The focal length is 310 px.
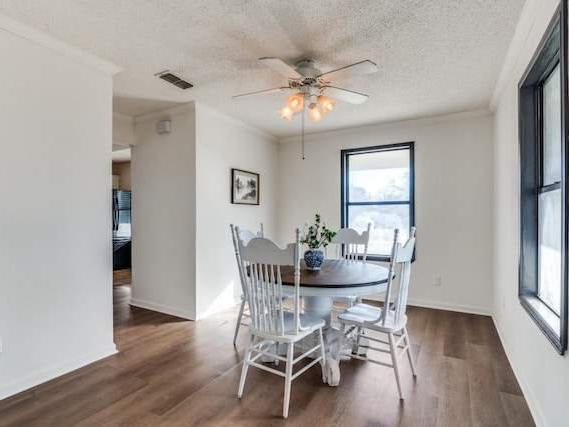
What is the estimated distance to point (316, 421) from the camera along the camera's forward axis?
179 cm

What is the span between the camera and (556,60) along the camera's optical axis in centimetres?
173

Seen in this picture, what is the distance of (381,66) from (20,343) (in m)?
3.36

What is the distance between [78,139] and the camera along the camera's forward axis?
8.06 ft

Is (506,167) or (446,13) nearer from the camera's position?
(446,13)

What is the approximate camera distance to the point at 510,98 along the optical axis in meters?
2.59

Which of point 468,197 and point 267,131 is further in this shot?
point 267,131

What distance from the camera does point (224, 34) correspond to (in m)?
2.18

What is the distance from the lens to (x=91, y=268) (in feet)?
8.28

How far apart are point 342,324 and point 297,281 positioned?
2.25 ft

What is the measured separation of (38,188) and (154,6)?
1455 millimetres

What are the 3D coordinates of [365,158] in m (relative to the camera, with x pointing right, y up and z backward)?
(1.16, 0.79, -4.47)

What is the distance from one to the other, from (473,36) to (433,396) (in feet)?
8.05

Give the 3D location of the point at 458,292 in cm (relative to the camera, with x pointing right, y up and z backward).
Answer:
(212, -96, -380)

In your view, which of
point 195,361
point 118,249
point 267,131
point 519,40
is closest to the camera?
point 519,40

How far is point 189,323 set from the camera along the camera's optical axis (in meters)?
3.42

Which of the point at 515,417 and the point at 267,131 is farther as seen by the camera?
the point at 267,131

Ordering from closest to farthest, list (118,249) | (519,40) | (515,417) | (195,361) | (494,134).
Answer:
1. (515,417)
2. (519,40)
3. (195,361)
4. (494,134)
5. (118,249)

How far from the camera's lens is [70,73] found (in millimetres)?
2411

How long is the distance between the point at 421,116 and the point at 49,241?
4045mm

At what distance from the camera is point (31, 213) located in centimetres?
217

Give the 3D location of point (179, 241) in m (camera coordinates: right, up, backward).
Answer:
(-1.21, -0.32, -3.64)

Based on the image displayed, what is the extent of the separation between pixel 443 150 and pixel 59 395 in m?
4.39
